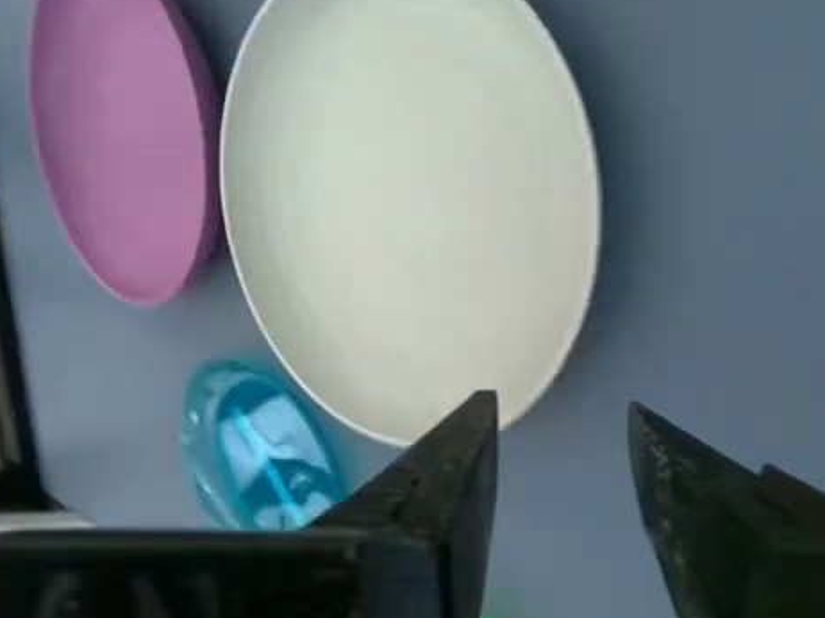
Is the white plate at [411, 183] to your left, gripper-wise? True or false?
True
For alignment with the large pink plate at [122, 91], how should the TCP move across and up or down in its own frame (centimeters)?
Left by 23.8 cm and up by 6.0 cm
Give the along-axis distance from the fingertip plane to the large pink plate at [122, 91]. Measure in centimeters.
27.4 cm
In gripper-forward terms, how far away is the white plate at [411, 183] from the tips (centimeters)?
15.5 cm
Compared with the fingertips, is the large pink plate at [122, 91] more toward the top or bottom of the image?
Top
